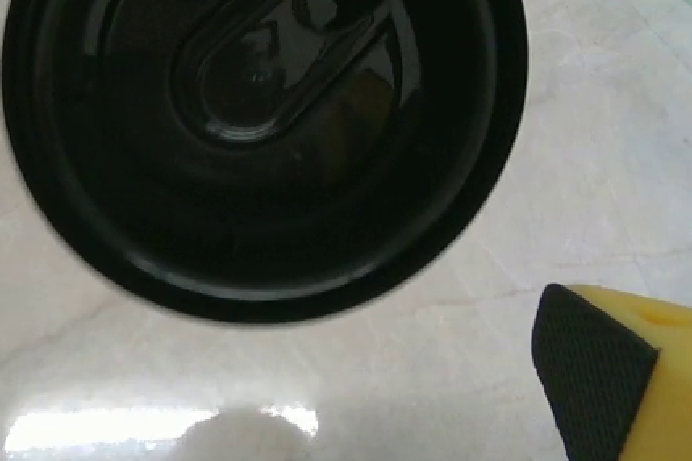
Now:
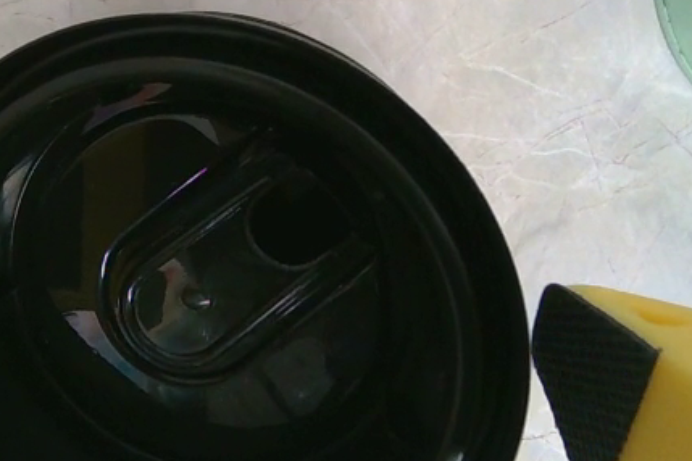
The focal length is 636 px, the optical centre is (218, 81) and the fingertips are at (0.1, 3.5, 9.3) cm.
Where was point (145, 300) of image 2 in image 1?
[211, 82]
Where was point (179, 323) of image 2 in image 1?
[240, 99]
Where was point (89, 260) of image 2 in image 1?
[161, 54]
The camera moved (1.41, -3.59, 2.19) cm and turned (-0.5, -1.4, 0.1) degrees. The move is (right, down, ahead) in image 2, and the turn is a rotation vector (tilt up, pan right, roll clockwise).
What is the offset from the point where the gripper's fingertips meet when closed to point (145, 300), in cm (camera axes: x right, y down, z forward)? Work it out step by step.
In image 1: (211, 82)
Lens distortion: small
Corrected for the turn = (211, 82) rotated by (0.5, 1.4, -0.1) degrees = (227, 76)
Disparity in y = 76 - 300 = -224 px
Pixels from centre = 76 - 81 = -5 px
Depth = (focal length * move down - pixels from centre * move ahead) / disparity = (636 * (-3.59) - (-5) * 2.19) / (-224) = (-2283.24 - (-10.95)) / (-224) = -2272.29 / (-224) = 10.1 cm
Right of the camera = (x - centre x) * depth / focal length = (145 - 218) * 10.1 / 636 = -1.2 cm
Down from the camera = (y - centre y) * depth / focal length = (300 - 81) * 10.1 / 636 = 3.5 cm
From the fingertips = (right, down, depth) - fingertips = (-1.2, 3.5, 10.1) - (0.1, 3.5, 9.3) = (-1.3, 0.0, 0.8) cm
Between the fingers? maybe
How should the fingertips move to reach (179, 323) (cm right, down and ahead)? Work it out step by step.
In image 1: (240, 99)
Lens distortion: small
Corrected for the turn = (240, 99) rotated by (0.5, 1.4, -0.1) degrees = (256, 93)
Disparity in y = 93 - 323 = -230 px
Pixels from centre = 93 - 81 = 12 px
Depth = (focal length * move down - pixels from centre * move ahead) / disparity = (636 * (-3.59) - 12 * 2.19) / (-230) = (-2283.24 - 26.28) / (-230) = -2309.52 / (-230) = 10.0 cm
Right of the camera = (x - centre x) * depth / focal length = (179 - 218) * 10.0 / 636 = -0.6 cm
Down from the camera = (y - centre y) * depth / focal length = (323 - 81) * 10.0 / 636 = 3.8 cm
From the fingertips = (right, down, depth) - fingertips = (-0.6, 3.8, 10.0) - (0.1, 3.5, 9.3) = (-0.7, 0.3, 0.7) cm
Between the fingers? maybe
